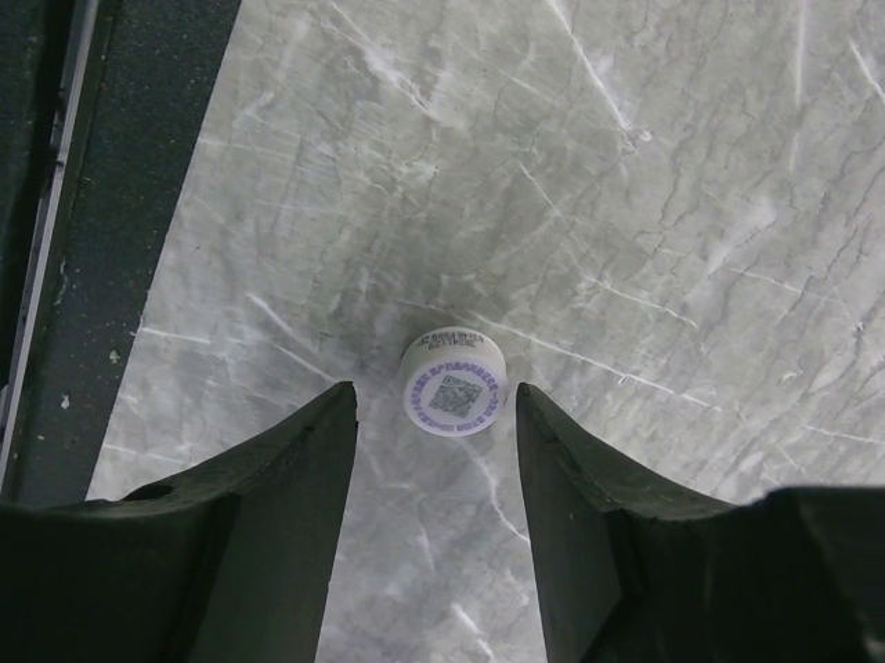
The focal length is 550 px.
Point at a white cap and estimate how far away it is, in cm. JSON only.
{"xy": [452, 369], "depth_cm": 14.4}
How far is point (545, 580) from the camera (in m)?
0.097
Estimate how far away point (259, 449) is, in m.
0.095
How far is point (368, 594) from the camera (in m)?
0.211
